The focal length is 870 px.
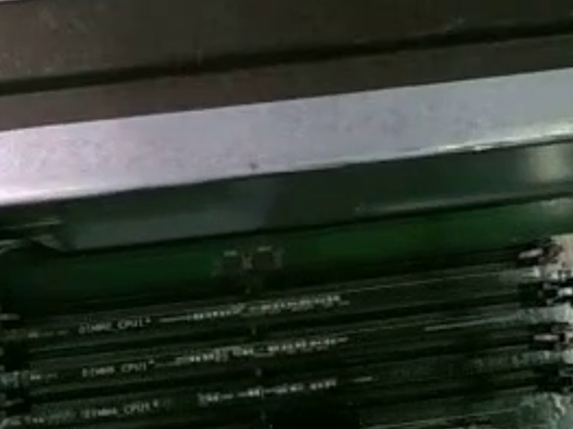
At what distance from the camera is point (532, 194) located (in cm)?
22.1

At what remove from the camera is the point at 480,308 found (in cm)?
22.2

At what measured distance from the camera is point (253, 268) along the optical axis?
8.76 inches

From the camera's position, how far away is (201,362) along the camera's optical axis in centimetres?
22.0

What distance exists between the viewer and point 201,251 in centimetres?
22.3

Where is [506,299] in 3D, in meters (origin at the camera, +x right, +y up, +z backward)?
(0.055, -0.021, -0.222)

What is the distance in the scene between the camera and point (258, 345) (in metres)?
0.220

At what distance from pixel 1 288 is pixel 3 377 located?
22 mm

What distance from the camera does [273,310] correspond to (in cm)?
22.2

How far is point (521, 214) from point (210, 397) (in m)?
0.091

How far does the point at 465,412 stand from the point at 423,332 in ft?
0.071

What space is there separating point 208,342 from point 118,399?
0.026 meters

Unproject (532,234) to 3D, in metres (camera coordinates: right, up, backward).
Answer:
(0.063, -0.005, -0.226)

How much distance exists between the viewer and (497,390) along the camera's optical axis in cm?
22.1

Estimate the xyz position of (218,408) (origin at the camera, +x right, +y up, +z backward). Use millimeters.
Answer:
(-17, -47, -219)

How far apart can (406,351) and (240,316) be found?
0.138ft

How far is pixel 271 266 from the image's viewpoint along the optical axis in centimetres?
22.3

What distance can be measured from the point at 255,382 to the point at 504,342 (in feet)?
0.205
